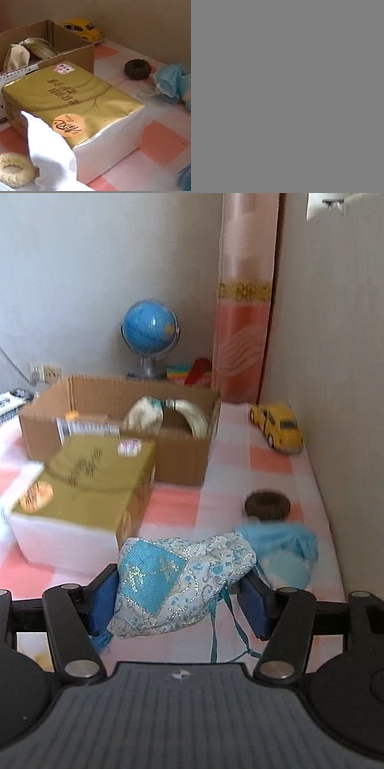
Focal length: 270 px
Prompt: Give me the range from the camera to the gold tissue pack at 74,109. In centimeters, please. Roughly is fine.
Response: Estimated at 25 cm.

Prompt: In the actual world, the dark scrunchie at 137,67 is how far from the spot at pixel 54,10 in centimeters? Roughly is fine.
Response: Looks like 32 cm.

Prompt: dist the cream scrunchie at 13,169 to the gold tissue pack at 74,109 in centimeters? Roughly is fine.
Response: Estimated: 9 cm.

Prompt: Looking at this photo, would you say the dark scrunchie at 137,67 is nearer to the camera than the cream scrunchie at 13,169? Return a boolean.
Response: false

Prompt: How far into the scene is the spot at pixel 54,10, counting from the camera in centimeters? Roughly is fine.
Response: I'd estimate 64 cm.

